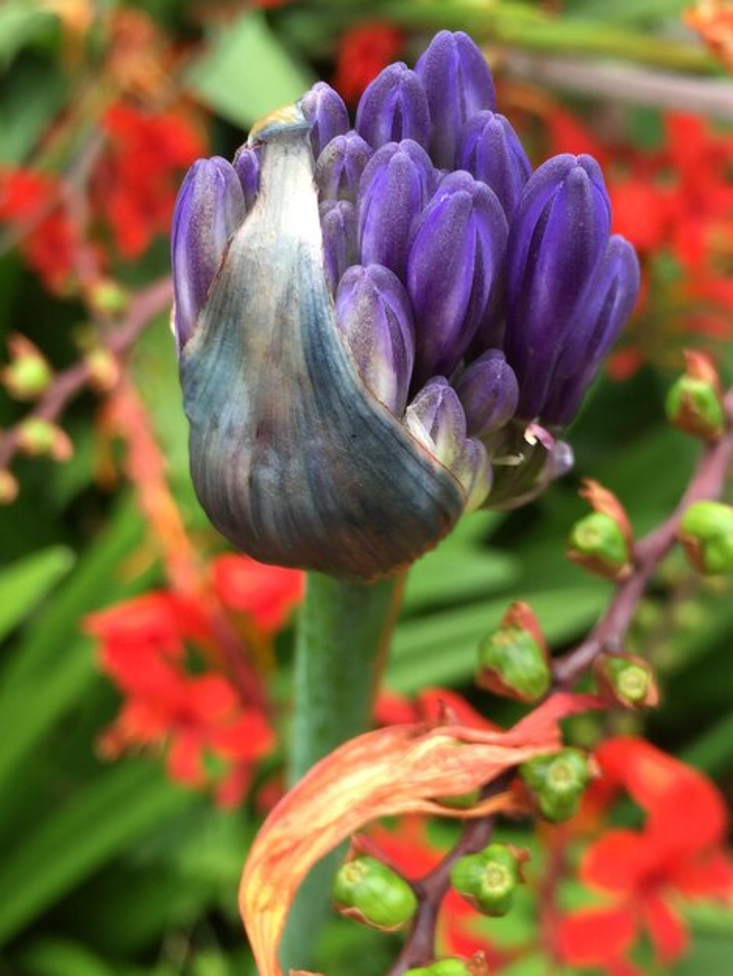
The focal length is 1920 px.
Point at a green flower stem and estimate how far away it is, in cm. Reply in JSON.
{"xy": [334, 710], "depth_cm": 22.6}
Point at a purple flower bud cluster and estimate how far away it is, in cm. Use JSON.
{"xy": [440, 256], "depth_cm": 18.9}
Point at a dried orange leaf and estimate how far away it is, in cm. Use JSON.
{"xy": [379, 794], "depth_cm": 20.7}
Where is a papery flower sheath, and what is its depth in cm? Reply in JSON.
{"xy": [389, 317], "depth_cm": 18.5}
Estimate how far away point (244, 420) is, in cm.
18.4
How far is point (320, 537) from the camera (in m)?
0.188
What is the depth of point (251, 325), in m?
0.179
